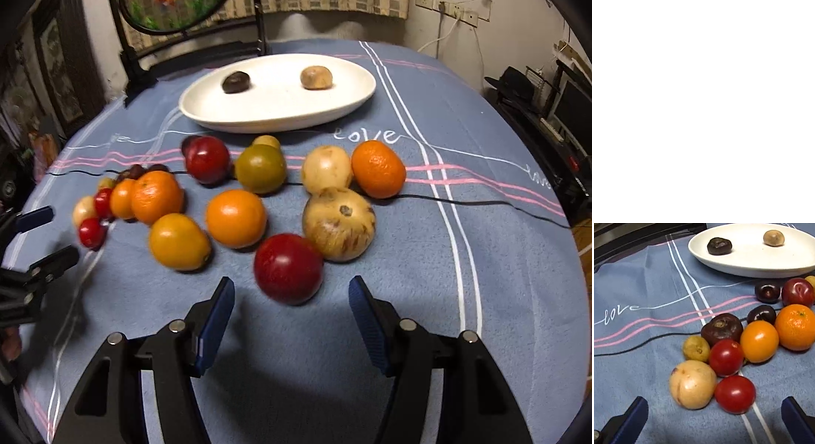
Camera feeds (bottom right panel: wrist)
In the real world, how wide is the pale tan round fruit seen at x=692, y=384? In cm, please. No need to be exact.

4 centimetres

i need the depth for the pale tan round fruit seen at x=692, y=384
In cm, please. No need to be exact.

14 centimetres

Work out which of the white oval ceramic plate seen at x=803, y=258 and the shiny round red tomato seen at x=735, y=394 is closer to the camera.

the shiny round red tomato

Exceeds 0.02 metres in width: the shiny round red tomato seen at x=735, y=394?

yes

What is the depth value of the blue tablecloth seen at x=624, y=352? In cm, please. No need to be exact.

20 centimetres

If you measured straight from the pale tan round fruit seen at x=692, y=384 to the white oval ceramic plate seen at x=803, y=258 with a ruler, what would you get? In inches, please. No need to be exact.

12 inches

